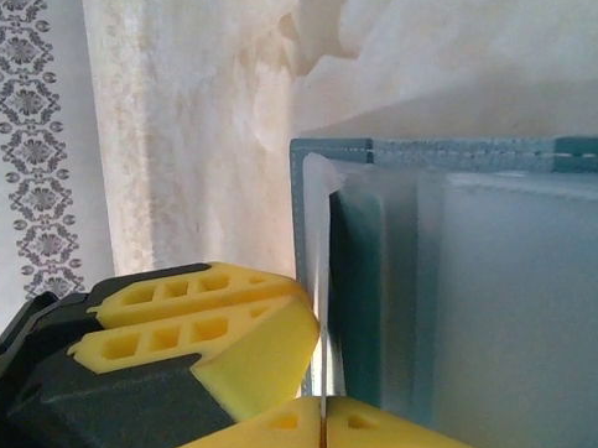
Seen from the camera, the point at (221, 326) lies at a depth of 13.6cm.
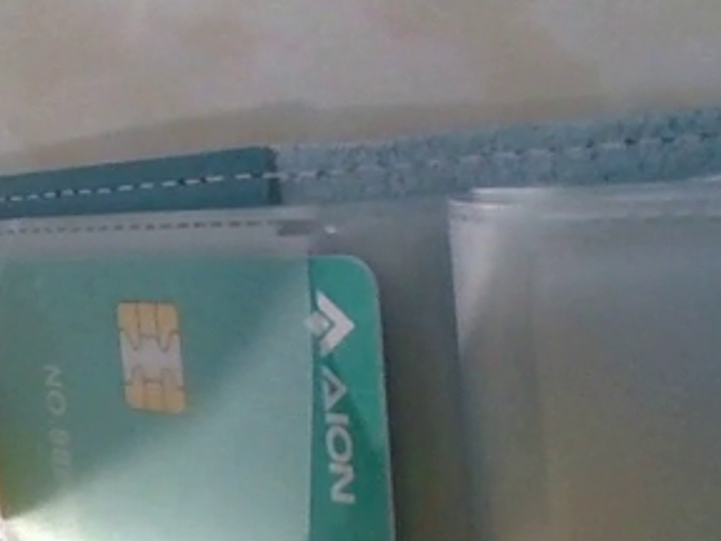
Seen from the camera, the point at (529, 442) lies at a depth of 8.4cm.
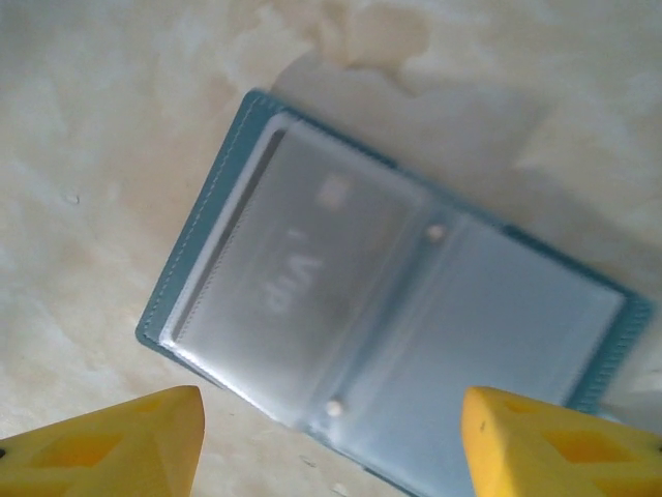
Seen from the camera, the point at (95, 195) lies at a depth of 15.6cm.
